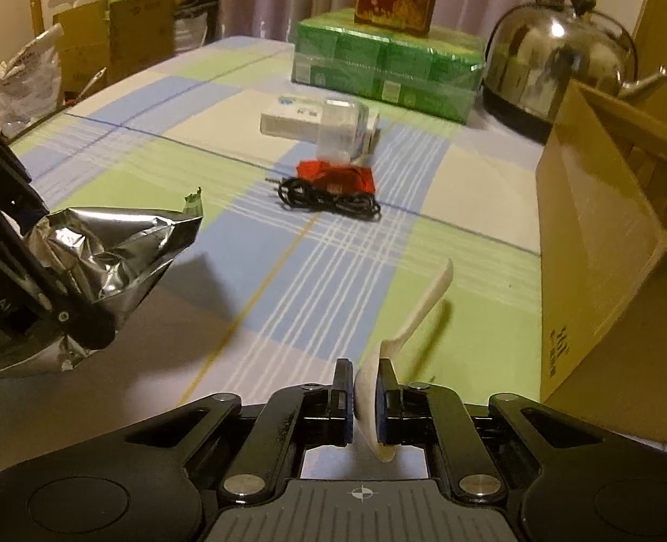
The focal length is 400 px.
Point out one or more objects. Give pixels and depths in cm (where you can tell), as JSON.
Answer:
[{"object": "cardboard box", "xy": [605, 223], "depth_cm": 19.0}, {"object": "white spoon", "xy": [406, 325]}]

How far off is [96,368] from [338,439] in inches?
6.78

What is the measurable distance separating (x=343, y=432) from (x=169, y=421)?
40 mm

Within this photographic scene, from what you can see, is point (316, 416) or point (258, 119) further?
point (258, 119)

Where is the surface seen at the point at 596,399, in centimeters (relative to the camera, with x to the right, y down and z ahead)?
(14.7, 7.3, 18.3)

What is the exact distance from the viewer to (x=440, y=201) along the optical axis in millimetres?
358

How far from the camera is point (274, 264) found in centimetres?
27.5

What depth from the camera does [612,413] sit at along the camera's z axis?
18.5 centimetres

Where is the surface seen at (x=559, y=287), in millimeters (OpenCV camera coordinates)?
(154, 11, 245)

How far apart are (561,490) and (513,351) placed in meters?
0.208

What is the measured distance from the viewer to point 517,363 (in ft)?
0.766

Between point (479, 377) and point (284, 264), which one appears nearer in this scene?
point (479, 377)

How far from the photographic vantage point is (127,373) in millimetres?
197

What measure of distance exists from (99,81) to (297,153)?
3.289 ft

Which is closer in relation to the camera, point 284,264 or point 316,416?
point 316,416

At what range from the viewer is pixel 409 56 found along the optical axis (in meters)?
0.465

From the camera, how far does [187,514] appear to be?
0.159ft

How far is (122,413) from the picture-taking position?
7.08 inches
